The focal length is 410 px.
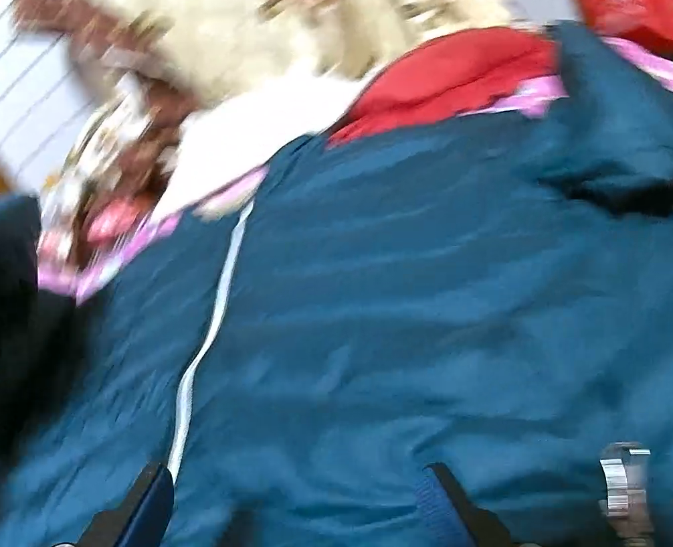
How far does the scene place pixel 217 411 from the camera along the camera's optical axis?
0.547ft

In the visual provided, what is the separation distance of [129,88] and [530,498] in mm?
1050

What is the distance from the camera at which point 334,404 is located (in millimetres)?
141

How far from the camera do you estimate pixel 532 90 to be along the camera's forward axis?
1.502 feet

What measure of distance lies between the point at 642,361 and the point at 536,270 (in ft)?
0.20

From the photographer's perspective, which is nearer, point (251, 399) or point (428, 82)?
point (251, 399)

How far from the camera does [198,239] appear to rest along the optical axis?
38.4 centimetres

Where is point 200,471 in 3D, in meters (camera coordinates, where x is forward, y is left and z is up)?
(0.140, 0.052, -0.076)

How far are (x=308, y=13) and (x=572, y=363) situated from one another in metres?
0.91

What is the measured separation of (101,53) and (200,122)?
1.048ft

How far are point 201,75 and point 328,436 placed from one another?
0.96 m

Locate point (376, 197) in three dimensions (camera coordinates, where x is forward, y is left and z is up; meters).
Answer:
(0.278, -0.028, 0.052)

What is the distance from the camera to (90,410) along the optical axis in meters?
0.21

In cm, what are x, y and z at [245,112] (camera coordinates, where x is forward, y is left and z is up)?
(68.3, 15.0, 29.3)

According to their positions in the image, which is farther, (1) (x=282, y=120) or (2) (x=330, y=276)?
(1) (x=282, y=120)

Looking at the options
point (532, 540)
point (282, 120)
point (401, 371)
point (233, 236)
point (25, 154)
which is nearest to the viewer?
point (532, 540)

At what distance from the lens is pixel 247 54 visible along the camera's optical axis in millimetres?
873

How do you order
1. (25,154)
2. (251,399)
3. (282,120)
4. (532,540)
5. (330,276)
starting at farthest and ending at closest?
(25,154), (282,120), (330,276), (251,399), (532,540)

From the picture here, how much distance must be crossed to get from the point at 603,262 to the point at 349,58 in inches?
34.10

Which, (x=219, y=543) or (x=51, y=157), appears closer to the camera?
(x=219, y=543)

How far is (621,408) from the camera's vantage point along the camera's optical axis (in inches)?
3.85

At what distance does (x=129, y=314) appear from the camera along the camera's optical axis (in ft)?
1.02

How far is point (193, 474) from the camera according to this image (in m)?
0.14
